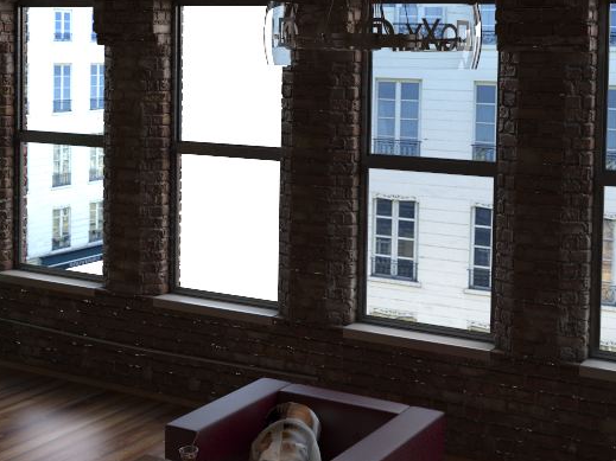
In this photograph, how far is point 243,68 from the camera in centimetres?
689

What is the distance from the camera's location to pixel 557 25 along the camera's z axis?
554 centimetres

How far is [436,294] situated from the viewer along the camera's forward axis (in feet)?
20.9

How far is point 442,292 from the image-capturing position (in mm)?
6361

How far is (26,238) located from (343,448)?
363 centimetres

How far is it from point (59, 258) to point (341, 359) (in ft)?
8.16

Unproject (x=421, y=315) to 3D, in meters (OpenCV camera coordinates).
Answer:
(0.69, 0.51, 6.45)

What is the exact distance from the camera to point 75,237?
7.80 meters

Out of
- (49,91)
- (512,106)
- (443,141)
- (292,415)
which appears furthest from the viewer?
(49,91)

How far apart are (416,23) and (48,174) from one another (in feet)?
16.3

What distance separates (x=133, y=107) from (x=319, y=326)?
1.98m

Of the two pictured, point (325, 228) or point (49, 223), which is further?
point (49, 223)

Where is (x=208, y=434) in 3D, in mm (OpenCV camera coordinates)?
(-467, 952, 5146)

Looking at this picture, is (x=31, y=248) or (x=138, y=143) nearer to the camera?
(x=138, y=143)

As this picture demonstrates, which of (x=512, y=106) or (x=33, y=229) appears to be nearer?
(x=512, y=106)

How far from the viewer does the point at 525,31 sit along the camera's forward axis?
5.64 m

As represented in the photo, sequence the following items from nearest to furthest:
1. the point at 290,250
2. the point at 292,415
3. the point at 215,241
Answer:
the point at 292,415
the point at 290,250
the point at 215,241

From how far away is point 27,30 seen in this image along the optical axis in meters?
7.82

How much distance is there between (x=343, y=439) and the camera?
17.8ft

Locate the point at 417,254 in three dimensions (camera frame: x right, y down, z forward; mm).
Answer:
(662, 141, 6409)

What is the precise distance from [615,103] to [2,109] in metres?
4.53

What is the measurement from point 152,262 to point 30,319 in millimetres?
1200

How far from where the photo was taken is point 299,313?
6691 mm
